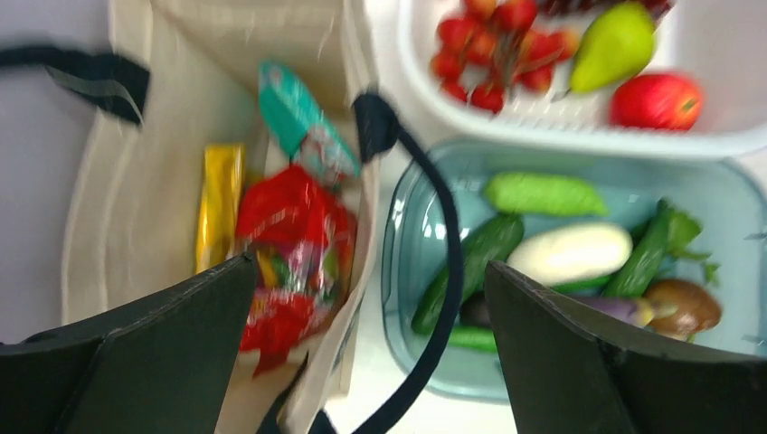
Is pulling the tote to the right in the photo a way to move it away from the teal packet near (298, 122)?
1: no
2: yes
1: no
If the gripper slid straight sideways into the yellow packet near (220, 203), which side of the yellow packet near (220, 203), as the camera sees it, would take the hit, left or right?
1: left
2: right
2: right
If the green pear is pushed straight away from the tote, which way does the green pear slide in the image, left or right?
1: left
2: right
2: right
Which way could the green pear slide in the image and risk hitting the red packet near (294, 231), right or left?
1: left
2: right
1: left
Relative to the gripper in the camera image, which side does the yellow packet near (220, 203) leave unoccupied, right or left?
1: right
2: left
1: right
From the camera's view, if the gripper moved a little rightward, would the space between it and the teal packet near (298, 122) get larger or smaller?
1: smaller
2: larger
2: larger
